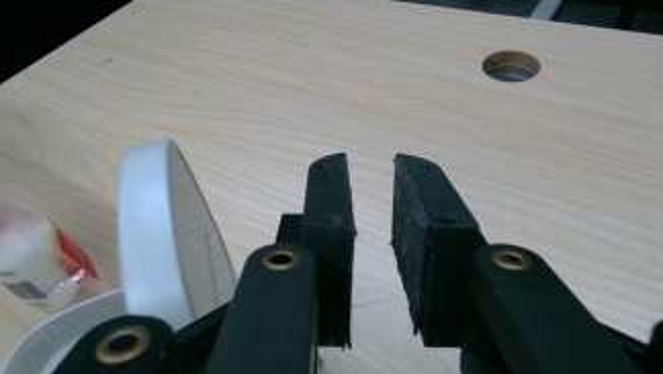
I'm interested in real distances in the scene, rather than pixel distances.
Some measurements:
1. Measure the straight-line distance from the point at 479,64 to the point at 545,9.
around 132 cm
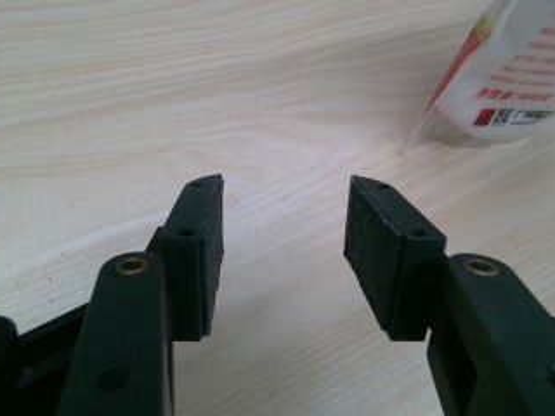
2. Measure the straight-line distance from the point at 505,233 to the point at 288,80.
around 13 cm
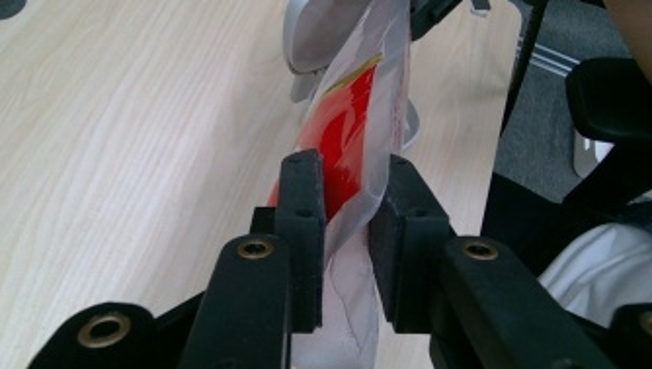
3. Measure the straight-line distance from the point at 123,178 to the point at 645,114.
around 48 cm
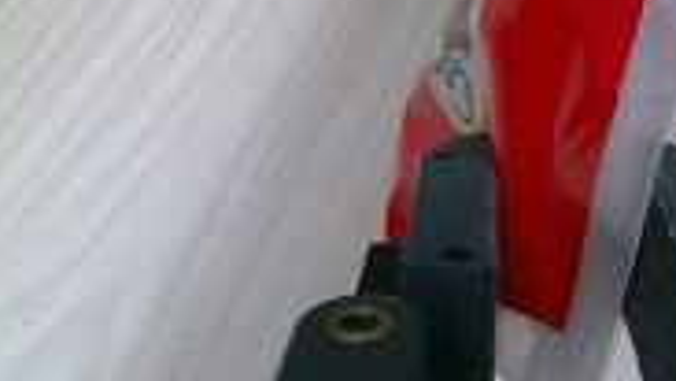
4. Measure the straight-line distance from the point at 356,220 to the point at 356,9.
around 8 cm
